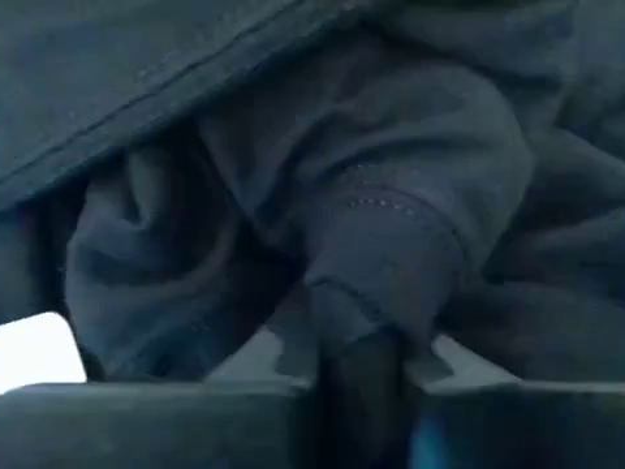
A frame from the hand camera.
Straight-line distance, the cloth located at (x=380, y=261) to the point at (x=57, y=249): 9.6 centimeters.
The point at (x=220, y=117) is more remote from the camera than the black garment located at (x=374, y=306) by 2.5 centimeters.
Comparing the point at (x=7, y=30) with the cloth located at (x=380, y=261), the nearer to the camera is the cloth located at (x=380, y=261).
In camera coordinates, the point at (x=416, y=396) has a depth of 6.1 centimeters.
The scene depth at the point at (x=447, y=248) is 8.7 centimeters.
